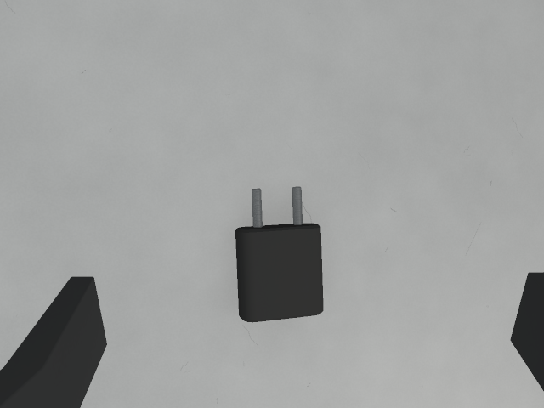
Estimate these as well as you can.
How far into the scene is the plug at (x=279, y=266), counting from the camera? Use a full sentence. The distance between the lens and the plug at (x=279, y=266) is 21.6cm.
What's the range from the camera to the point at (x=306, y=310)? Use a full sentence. The point at (x=306, y=310) lies at roughly 22.0cm from the camera.
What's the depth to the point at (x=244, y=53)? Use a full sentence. The distance from the camera to the point at (x=244, y=53) is 22.5cm.
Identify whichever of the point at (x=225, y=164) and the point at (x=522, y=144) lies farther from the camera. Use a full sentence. Looking at the point at (x=225, y=164) and the point at (x=522, y=144), the one further back is the point at (x=522, y=144).
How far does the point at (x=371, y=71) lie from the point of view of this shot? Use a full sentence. The point at (x=371, y=71) lies at roughly 24.1cm from the camera.
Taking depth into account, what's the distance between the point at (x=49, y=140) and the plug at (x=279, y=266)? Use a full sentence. Measured in 3D, the distance from the point at (x=49, y=140) to the plug at (x=279, y=266) is 11.1cm.
